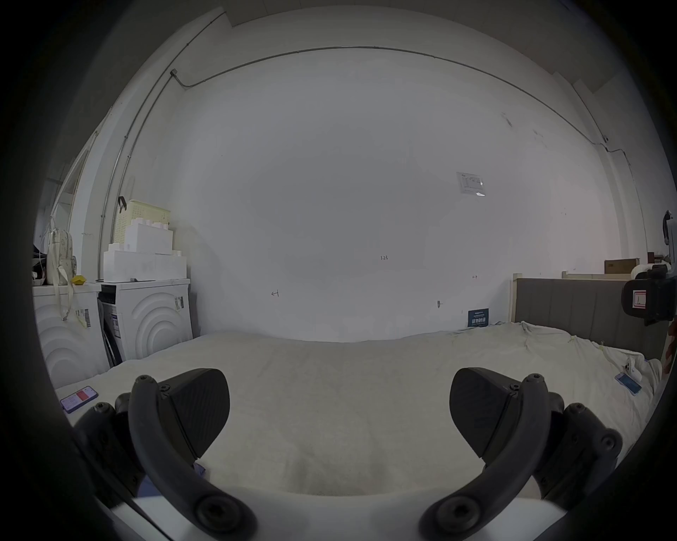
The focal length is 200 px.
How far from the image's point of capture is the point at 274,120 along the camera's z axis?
117.8 cm

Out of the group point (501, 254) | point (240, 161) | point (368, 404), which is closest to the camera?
point (368, 404)

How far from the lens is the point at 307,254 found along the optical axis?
1.15 meters

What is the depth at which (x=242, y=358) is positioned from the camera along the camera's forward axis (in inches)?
29.85

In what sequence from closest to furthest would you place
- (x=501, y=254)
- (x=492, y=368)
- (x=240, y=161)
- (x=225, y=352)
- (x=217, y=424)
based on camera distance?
(x=217, y=424)
(x=492, y=368)
(x=225, y=352)
(x=501, y=254)
(x=240, y=161)

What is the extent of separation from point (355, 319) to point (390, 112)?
1472mm

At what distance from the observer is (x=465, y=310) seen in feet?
3.62

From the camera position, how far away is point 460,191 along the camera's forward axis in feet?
3.65

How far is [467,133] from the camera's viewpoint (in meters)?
1.10

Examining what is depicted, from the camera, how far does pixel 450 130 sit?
1114 mm

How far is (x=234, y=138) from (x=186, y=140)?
2.067 ft

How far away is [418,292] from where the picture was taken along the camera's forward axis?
111.9cm

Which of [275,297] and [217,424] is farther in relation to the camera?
[275,297]

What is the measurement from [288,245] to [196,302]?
0.81 meters

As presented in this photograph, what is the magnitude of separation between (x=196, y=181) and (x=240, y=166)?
41.8 centimetres

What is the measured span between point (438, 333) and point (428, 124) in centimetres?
145.6

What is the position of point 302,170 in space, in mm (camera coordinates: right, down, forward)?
(-234, -643, 1160)

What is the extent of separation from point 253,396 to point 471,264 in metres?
1.34

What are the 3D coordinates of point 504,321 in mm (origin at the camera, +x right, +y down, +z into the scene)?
(1170, 354, 1076)

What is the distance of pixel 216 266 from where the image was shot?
118.4 centimetres

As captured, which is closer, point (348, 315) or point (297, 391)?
point (297, 391)

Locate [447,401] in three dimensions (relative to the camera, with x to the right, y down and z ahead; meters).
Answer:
(0.307, 0.368, 0.431)
